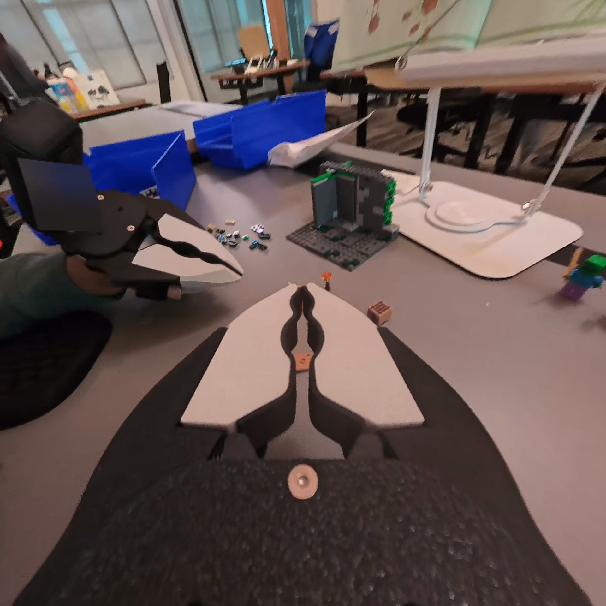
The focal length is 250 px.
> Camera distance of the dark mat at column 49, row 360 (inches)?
9.5in
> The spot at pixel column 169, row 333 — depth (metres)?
0.274m
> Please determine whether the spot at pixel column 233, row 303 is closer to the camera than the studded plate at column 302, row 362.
no
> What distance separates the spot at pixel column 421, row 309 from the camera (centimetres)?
25.4cm
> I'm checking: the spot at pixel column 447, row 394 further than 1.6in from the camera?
yes
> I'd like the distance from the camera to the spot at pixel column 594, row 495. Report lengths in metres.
0.143m
